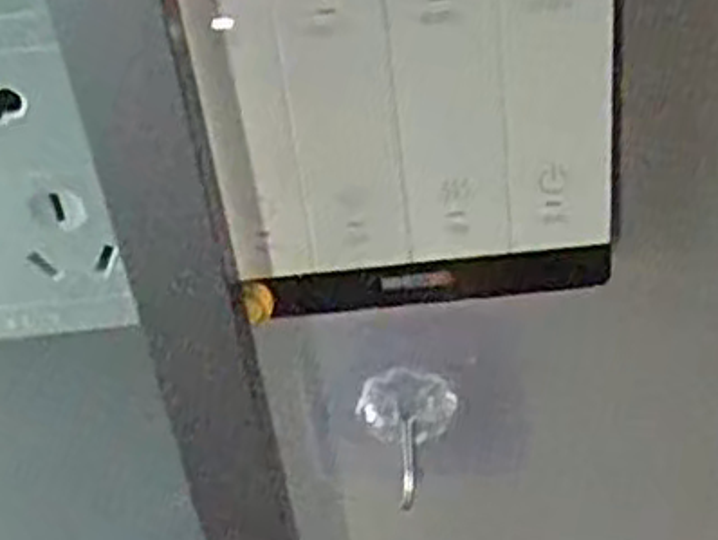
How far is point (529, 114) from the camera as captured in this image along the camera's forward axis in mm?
236

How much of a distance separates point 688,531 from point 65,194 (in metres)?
0.197

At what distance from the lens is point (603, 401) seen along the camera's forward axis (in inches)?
12.13

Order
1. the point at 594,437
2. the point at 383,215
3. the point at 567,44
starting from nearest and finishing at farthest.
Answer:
1. the point at 567,44
2. the point at 383,215
3. the point at 594,437

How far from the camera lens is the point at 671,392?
12.09 inches

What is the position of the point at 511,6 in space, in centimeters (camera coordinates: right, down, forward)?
(2.8, -4.9, 22.0)

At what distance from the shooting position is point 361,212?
250mm

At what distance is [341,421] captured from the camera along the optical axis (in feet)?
1.015

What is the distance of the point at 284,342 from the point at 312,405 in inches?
0.92

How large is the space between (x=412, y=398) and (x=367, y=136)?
8.9 centimetres

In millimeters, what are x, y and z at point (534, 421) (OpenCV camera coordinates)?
(46, 40, 312)

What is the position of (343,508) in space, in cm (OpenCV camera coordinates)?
(-0.4, 6.6, 32.9)

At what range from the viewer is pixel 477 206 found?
0.817 ft

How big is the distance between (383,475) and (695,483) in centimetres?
8.5

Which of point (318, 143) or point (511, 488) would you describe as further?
point (511, 488)

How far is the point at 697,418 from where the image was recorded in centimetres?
31.3

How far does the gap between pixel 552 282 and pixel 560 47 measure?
2.27 inches

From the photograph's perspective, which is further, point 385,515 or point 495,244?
point 385,515

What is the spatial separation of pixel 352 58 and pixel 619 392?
5.02 inches

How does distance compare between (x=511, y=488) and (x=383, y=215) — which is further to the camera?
(x=511, y=488)

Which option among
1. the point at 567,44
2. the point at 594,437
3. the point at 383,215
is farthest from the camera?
the point at 594,437

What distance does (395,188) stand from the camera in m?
0.246

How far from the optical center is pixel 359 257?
0.846 feet
